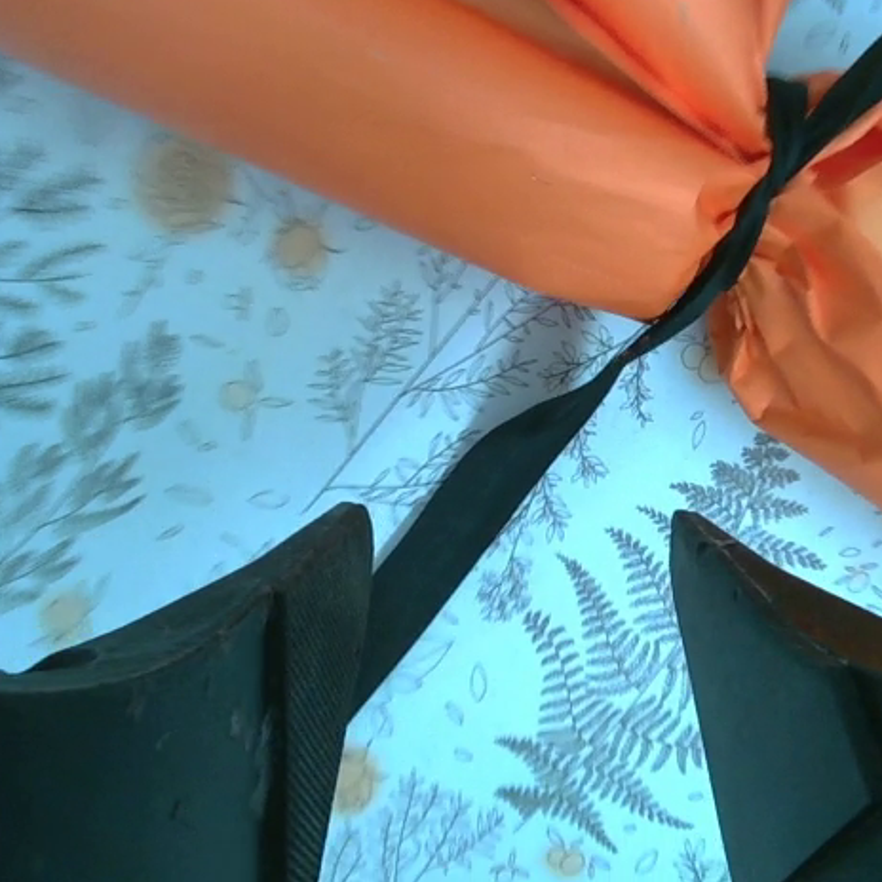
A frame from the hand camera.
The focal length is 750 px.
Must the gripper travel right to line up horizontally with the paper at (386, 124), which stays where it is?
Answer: No.
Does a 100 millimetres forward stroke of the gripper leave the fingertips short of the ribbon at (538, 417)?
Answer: No.
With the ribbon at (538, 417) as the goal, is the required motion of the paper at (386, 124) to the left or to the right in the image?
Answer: right
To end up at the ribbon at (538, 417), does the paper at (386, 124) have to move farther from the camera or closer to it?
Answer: farther
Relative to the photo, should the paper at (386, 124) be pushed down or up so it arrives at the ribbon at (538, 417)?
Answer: down
